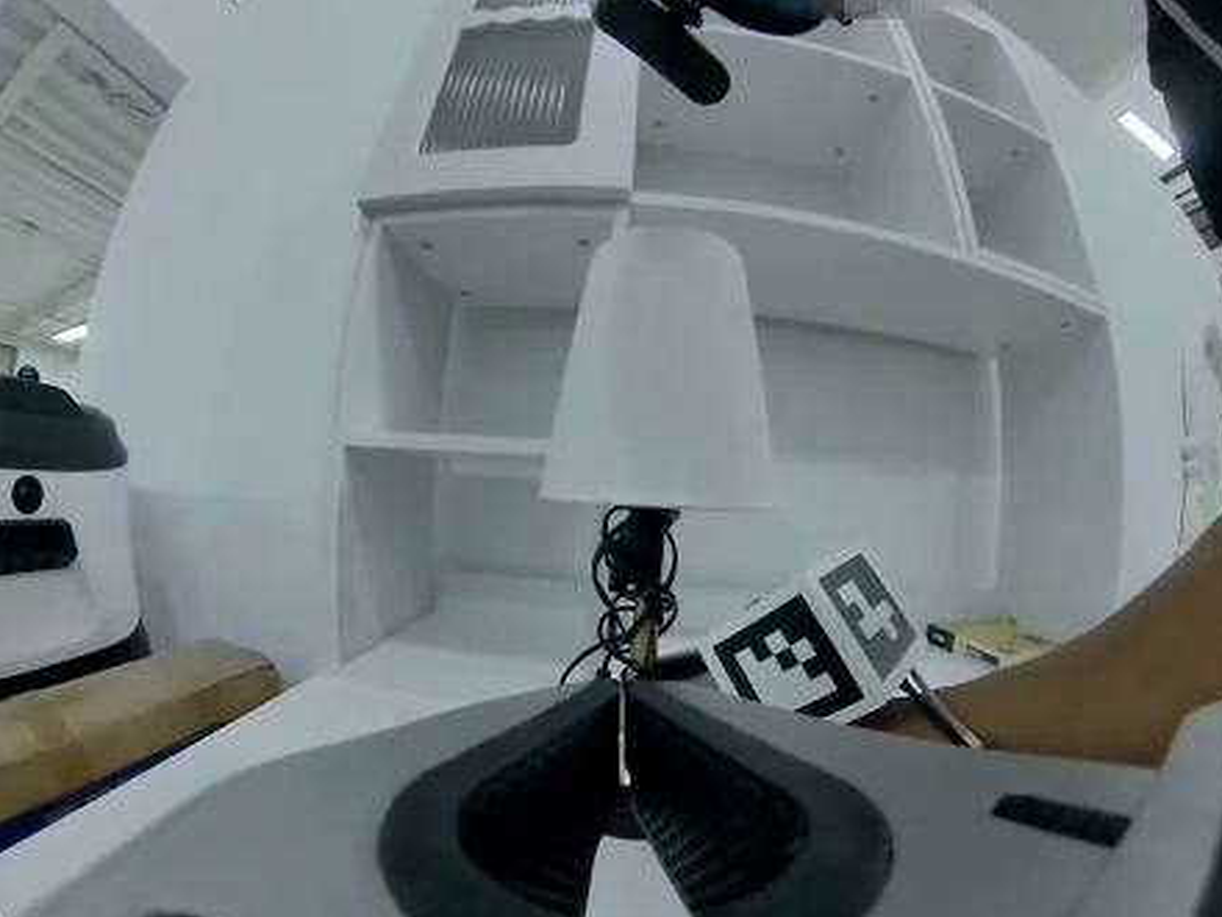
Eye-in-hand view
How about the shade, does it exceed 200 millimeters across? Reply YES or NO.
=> NO.
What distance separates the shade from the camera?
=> About 212 millimeters.
